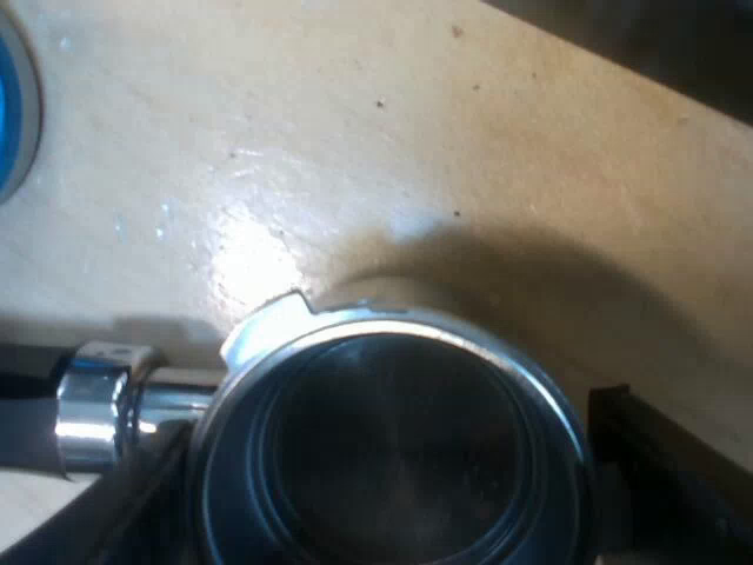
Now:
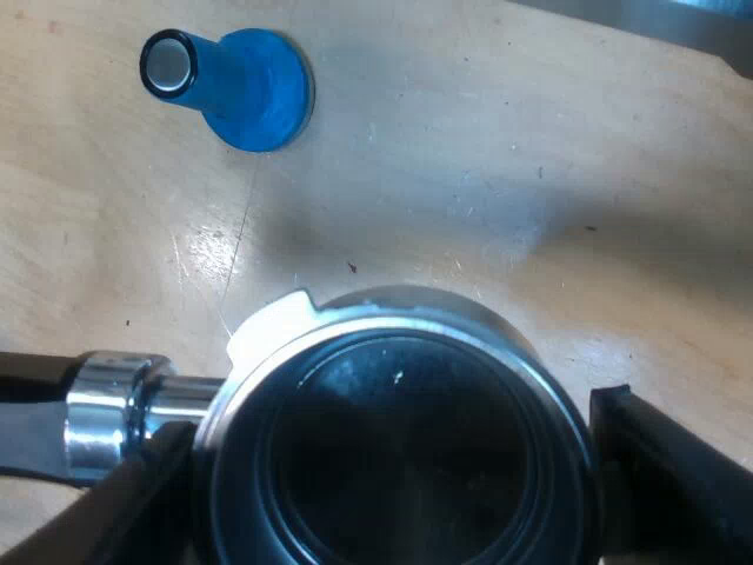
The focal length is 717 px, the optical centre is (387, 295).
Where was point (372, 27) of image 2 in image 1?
out of view
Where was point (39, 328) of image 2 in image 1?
out of view
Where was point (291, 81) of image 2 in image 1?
out of view
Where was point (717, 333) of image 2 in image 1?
out of view
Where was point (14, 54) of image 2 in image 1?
out of view
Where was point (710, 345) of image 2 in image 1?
out of view
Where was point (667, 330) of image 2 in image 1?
out of view
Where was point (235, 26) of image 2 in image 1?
out of view
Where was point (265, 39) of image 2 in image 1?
out of view
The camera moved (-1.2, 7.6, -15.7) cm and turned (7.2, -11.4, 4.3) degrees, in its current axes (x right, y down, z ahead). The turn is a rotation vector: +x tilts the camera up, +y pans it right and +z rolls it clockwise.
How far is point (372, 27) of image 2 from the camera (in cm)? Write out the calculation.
Match in image 1: out of view, so can't triangulate
Depth ≈ 29.8 cm
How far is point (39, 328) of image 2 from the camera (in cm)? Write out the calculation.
Match in image 1: out of view, so can't triangulate
Depth ≈ 37.2 cm
